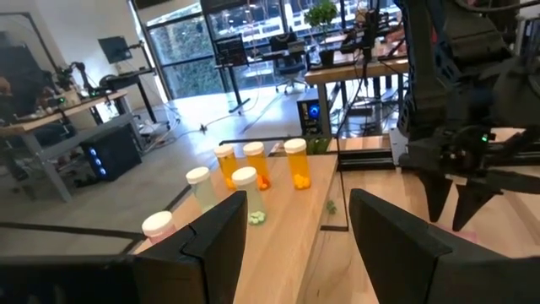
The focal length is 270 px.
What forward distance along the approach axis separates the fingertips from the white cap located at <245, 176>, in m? ~0.160 metres
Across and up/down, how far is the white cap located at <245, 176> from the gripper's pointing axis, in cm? Left by 3.9 centimetres, down by 6.1 centimetres
